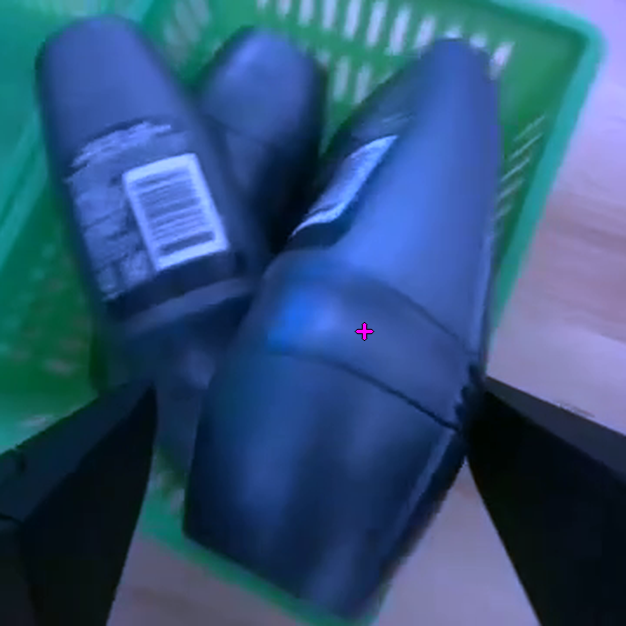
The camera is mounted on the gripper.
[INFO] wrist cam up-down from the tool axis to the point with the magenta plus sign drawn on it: 25 mm up
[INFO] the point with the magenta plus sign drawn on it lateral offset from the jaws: 3 mm right
